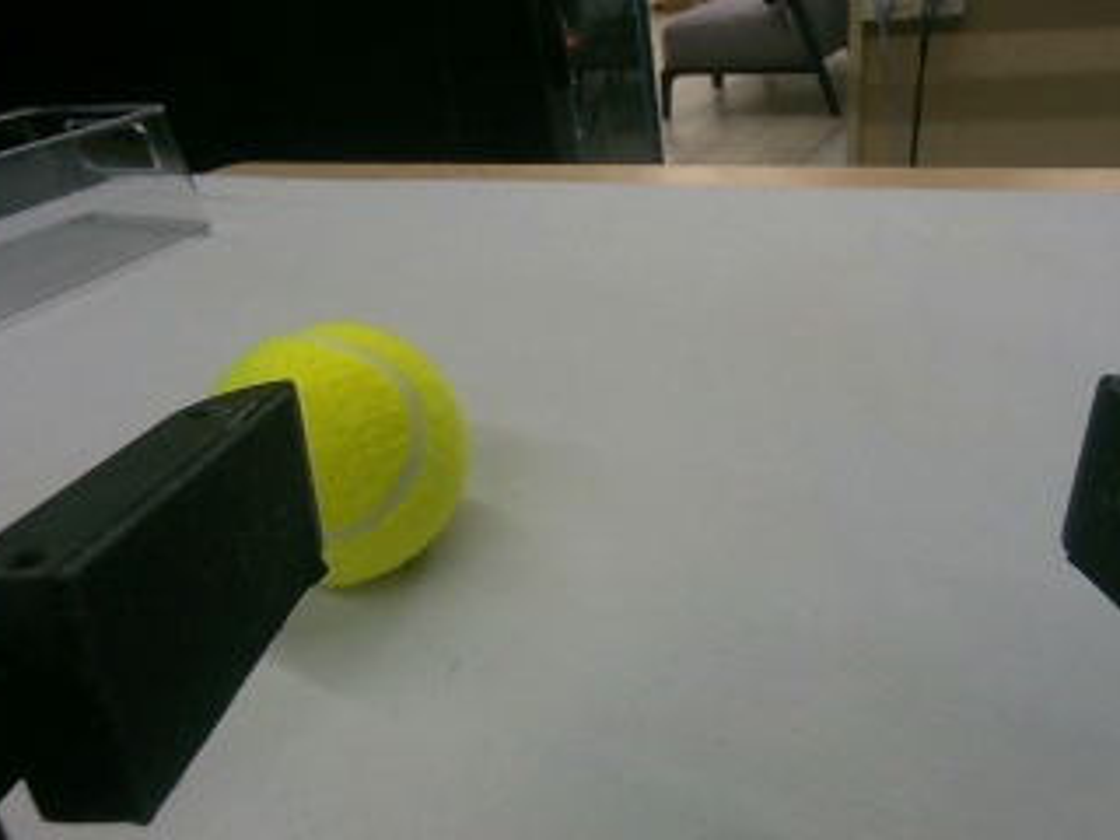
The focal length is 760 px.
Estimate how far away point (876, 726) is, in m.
0.148
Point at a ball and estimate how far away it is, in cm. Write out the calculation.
Pixel: (369, 435)
Edges: (298, 329), (423, 547)
Size in pixels = sqrt((423 - 298)^2 + (547 - 329)^2) = 251 px
Real size ≈ 6.1 cm
Depth = focal length * real size / size in pixels = 760 * 6.1 / 251 = 18.5 cm
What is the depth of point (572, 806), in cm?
14.4
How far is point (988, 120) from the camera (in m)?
1.464
